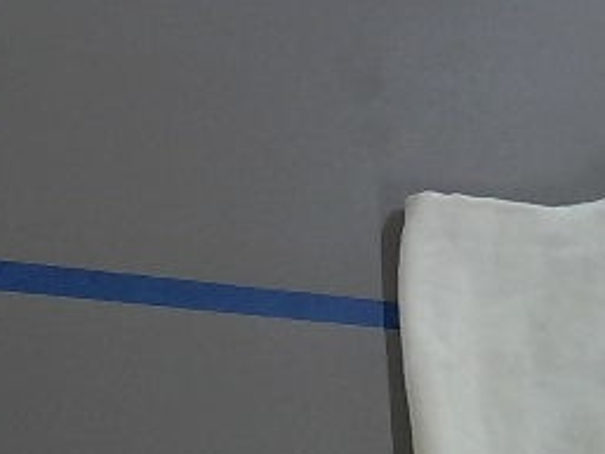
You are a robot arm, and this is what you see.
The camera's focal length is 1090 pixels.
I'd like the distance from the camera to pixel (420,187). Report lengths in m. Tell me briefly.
That's 0.409 m.
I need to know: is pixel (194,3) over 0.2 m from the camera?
Yes
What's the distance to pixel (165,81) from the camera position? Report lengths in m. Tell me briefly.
Looks like 0.387 m.
